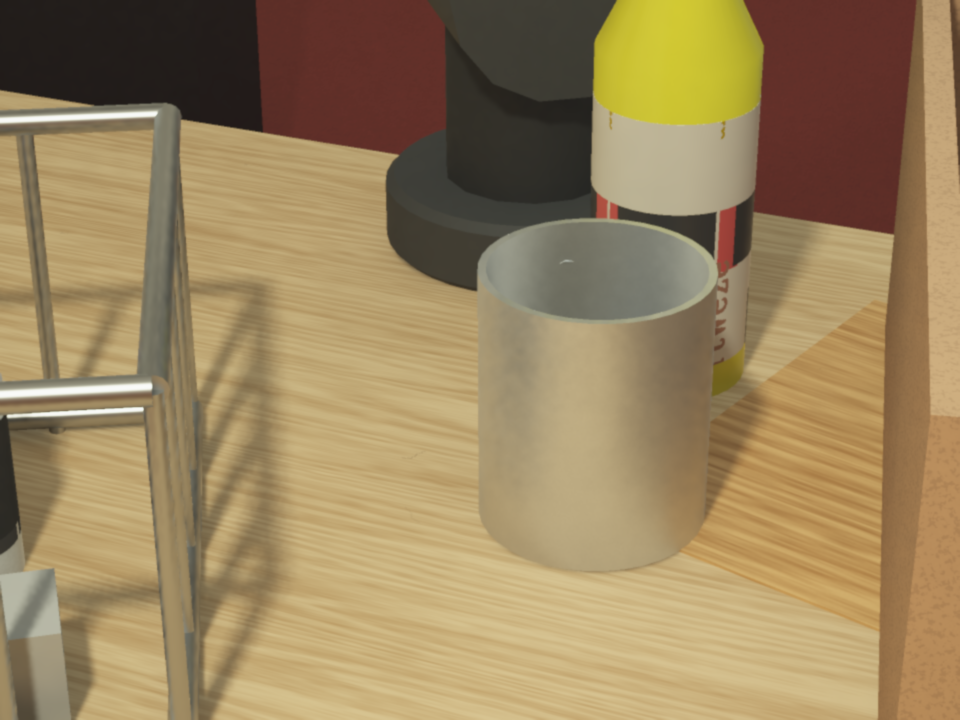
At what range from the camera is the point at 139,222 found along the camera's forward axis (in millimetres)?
1050

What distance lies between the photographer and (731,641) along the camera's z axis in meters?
0.746

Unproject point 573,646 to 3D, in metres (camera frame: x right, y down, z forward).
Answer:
(0.032, 0.099, 0.744)

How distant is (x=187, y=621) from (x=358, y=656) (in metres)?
0.059

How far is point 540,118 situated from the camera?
3.161 ft

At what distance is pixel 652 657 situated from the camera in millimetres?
738

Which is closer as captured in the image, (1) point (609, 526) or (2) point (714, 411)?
(1) point (609, 526)

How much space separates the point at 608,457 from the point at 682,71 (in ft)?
0.529

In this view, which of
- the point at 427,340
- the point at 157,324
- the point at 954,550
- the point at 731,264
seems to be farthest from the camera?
the point at 427,340

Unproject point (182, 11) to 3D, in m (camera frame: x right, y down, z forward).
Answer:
(-0.349, -0.409, 2.537)

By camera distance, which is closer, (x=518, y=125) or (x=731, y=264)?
(x=731, y=264)

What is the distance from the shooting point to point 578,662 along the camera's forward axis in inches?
28.97

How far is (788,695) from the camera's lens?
2.360 feet

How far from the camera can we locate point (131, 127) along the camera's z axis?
812 mm

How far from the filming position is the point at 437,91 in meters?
3.415

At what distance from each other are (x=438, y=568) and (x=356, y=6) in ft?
10.073

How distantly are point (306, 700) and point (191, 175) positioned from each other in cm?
44.3
